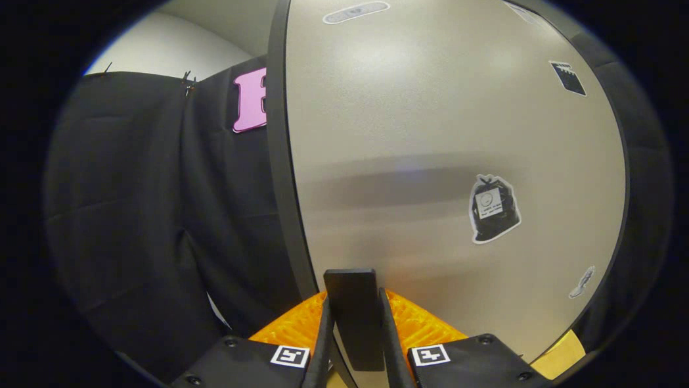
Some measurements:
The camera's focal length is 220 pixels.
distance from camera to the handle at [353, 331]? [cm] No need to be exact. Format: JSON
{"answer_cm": 12}
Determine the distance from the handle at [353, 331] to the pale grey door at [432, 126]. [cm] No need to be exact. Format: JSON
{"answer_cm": 17}
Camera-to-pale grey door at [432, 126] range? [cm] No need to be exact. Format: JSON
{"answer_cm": 13}
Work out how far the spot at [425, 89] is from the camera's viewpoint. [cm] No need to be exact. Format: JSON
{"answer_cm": 13}
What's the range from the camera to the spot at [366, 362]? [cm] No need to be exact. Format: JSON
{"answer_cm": 12}
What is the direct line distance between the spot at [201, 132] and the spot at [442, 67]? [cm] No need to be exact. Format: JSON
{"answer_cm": 71}
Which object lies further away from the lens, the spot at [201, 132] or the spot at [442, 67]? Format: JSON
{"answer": "spot at [201, 132]"}
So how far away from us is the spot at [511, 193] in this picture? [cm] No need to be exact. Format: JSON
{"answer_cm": 12}
